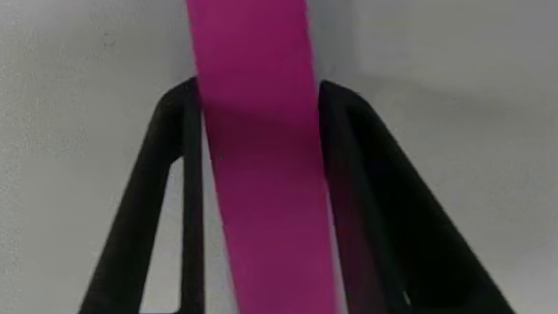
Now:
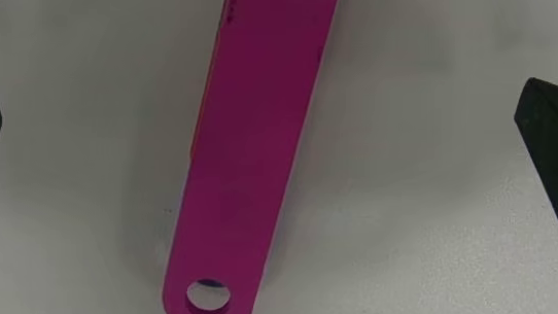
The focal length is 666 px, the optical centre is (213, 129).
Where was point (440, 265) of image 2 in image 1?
out of view
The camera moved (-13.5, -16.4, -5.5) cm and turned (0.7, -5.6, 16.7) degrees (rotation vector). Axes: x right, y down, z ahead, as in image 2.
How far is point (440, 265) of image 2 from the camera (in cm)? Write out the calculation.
Match in image 1: out of view, so can't triangulate
Depth ≈ 15.1 cm
